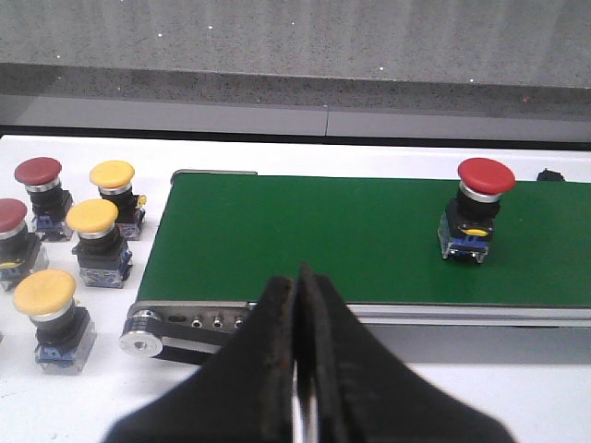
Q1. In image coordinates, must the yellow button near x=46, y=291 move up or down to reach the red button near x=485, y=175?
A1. Up

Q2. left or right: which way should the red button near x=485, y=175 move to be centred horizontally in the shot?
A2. Left

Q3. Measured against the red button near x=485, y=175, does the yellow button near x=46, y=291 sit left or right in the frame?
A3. Left

